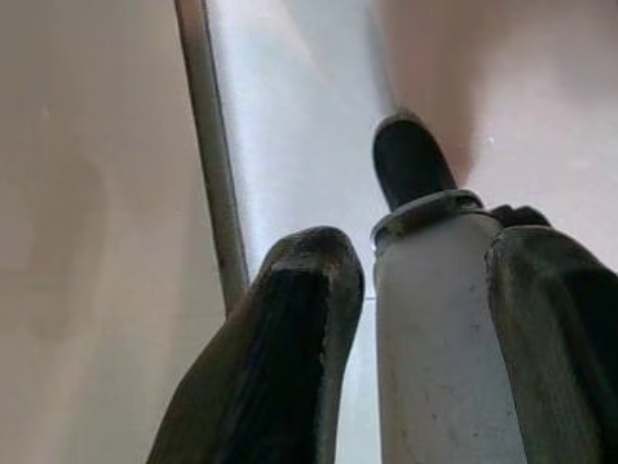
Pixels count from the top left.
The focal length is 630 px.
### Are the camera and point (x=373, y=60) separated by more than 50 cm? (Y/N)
Y

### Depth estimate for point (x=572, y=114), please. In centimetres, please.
The depth is 57.9 cm.

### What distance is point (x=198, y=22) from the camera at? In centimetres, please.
The camera is 61.8 cm from point (x=198, y=22).

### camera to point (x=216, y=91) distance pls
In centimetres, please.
Roughly 63.3 cm from the viewpoint.

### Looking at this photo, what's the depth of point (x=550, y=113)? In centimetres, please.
58.2 cm, roughly.

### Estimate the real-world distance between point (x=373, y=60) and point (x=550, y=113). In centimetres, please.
About 17.9 cm apart.

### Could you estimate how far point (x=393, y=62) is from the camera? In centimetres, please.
59.5 cm.

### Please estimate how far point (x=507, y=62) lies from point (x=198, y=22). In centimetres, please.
About 30.4 cm.

